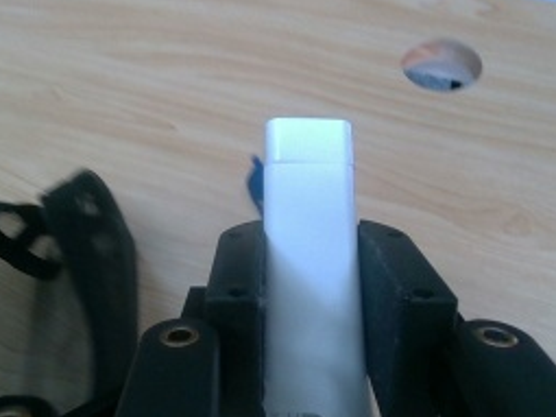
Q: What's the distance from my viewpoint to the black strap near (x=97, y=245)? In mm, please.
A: 189 millimetres
